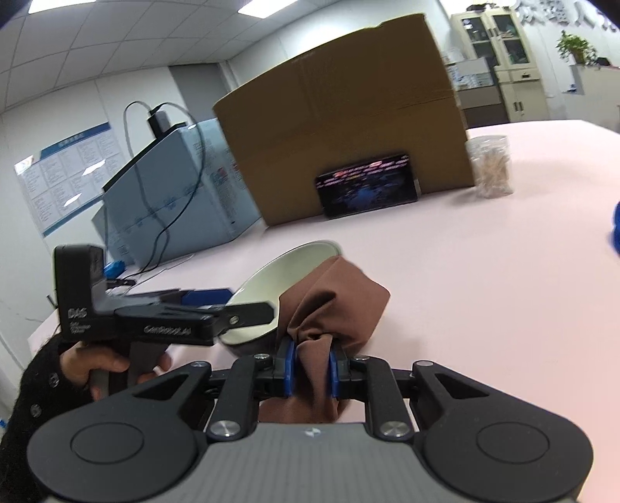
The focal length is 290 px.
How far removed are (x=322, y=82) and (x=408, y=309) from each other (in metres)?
0.372

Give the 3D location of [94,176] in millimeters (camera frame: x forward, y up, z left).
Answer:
(2168, 980, 2156)

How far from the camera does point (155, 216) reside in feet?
2.189

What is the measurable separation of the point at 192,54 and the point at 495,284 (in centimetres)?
438.6

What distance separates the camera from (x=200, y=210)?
1.987 ft

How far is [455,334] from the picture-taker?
18.3 cm

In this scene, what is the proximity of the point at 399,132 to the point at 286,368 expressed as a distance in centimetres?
40.6

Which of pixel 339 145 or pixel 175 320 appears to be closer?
pixel 175 320

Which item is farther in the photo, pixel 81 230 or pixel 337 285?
pixel 81 230

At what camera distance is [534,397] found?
0.381 feet

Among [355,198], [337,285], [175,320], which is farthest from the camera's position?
[355,198]

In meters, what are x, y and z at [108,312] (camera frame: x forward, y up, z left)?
(0.177, -0.028, 0.152)

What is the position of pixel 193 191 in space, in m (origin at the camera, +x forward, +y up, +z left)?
(0.580, 0.181, 0.257)

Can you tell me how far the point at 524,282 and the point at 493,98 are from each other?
87.06 inches

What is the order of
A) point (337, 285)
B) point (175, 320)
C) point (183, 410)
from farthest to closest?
point (175, 320) → point (337, 285) → point (183, 410)

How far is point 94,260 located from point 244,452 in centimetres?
21.9

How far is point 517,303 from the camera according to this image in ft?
0.581

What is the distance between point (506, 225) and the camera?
265 mm

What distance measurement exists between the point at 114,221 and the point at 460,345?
97.6cm

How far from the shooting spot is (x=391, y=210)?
0.424 meters

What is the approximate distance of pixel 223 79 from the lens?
144.45 inches

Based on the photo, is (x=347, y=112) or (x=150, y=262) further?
(x=150, y=262)

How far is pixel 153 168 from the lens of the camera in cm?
57.8
